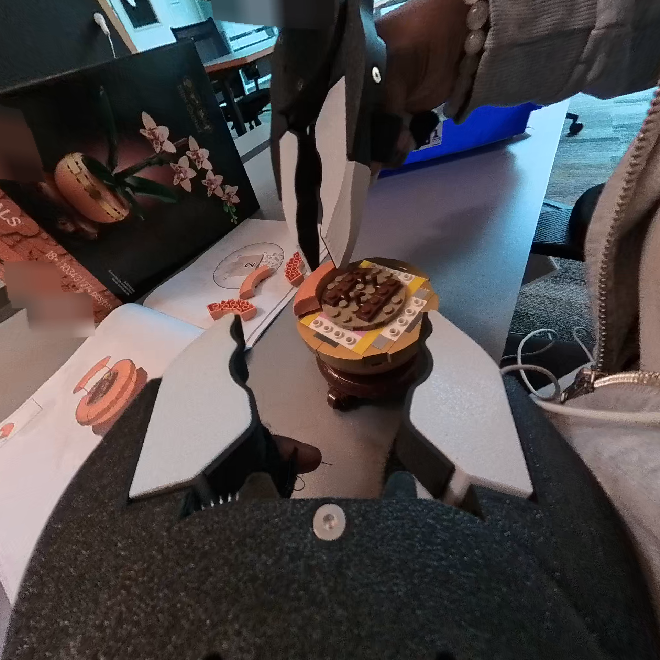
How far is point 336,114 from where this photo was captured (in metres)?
0.14

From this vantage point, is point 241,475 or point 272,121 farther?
point 272,121

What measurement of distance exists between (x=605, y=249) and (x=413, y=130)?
149mm

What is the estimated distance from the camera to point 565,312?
38.12 inches

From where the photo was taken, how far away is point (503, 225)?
280 millimetres

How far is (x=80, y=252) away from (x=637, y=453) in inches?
15.98

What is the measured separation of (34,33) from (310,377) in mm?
471

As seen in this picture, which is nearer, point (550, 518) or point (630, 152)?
point (550, 518)

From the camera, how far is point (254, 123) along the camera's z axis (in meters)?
2.72

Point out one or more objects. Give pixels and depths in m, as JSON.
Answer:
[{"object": "grey bench", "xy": [464, 221], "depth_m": 0.298}]

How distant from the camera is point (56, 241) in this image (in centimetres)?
26.2

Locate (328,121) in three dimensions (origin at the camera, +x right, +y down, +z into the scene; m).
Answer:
(-0.001, -0.112, 0.148)

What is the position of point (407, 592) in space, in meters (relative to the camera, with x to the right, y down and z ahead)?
(0.012, 0.040, 0.042)

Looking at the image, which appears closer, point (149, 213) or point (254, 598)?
point (254, 598)

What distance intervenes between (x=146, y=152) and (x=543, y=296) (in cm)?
123.8

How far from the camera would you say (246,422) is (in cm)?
7.3

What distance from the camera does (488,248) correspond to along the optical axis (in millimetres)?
263

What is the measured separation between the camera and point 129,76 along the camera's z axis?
26.5 centimetres
